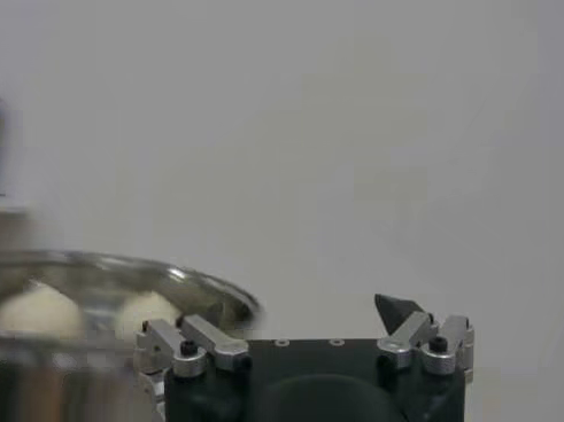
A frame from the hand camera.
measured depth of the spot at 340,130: 637 millimetres
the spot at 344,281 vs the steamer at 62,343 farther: the spot at 344,281
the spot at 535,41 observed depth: 532 millimetres
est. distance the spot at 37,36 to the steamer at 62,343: 1040 millimetres
